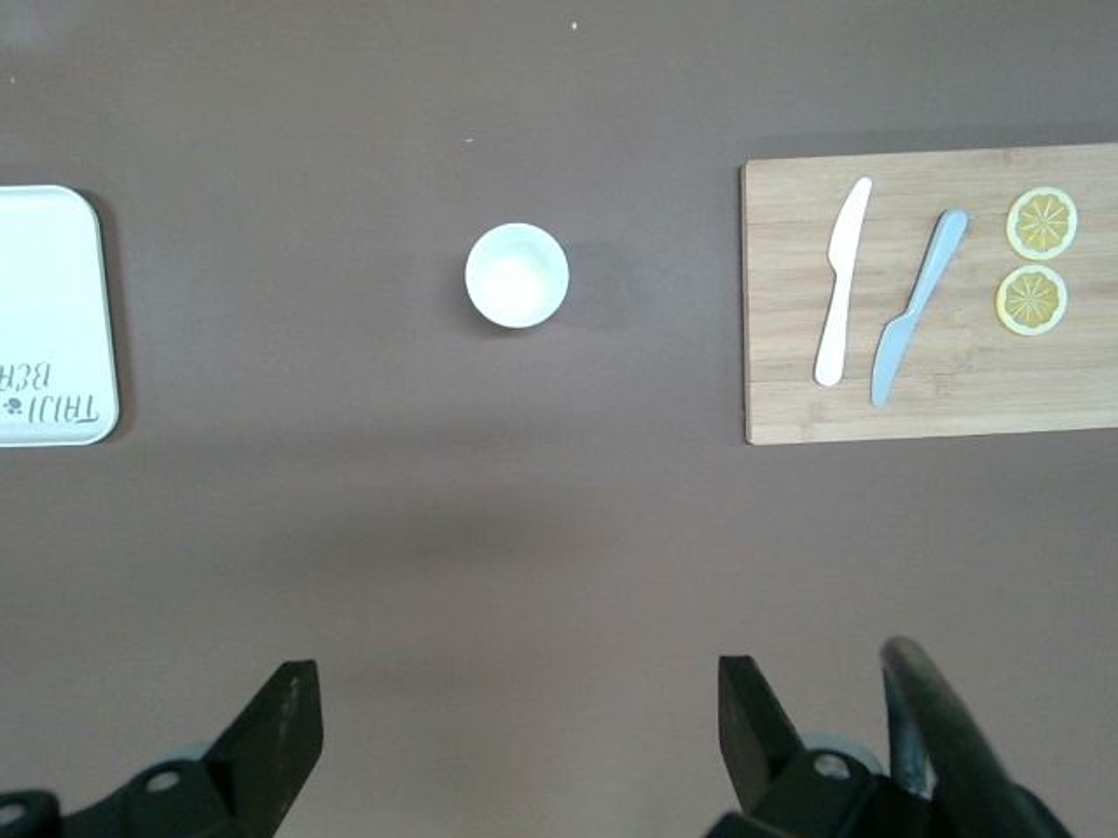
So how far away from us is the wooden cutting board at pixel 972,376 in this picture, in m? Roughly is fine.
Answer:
0.58 m
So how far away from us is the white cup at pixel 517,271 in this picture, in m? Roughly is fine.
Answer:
0.57 m
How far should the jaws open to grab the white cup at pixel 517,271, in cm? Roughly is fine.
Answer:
8 cm
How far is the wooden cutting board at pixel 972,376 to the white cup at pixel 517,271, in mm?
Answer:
401 mm
